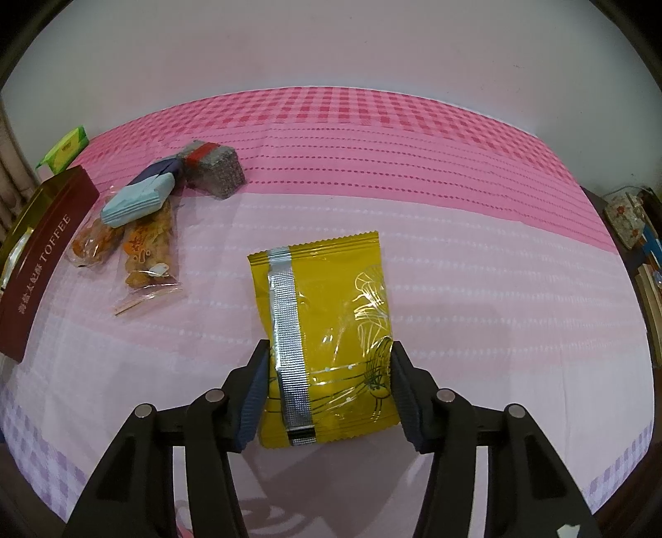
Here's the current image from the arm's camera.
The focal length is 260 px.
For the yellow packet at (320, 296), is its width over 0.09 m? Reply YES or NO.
NO
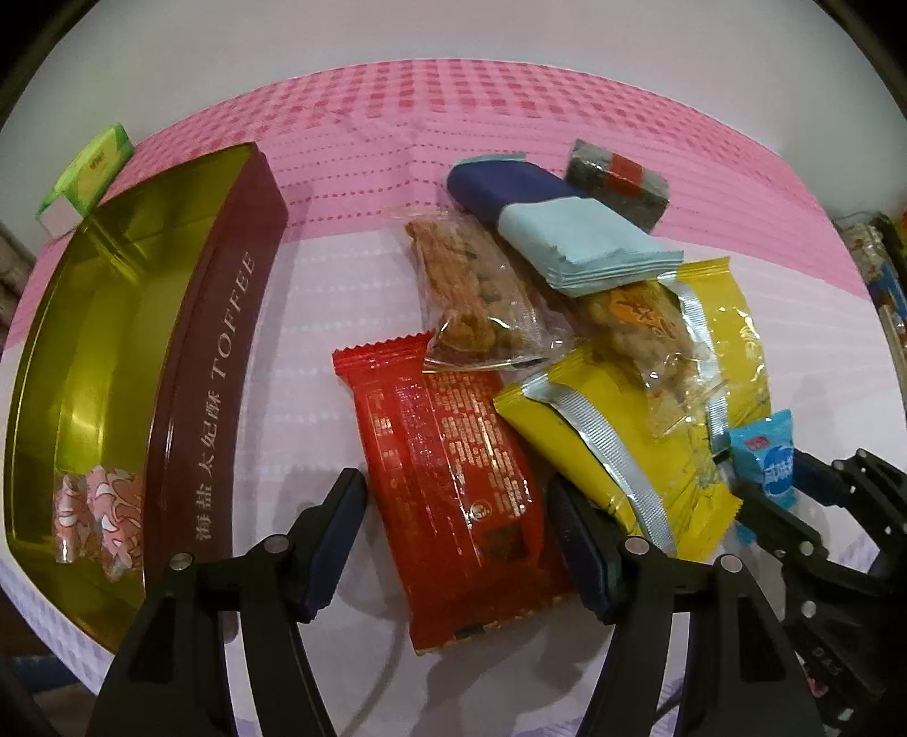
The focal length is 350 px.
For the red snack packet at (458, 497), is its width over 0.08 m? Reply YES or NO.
NO
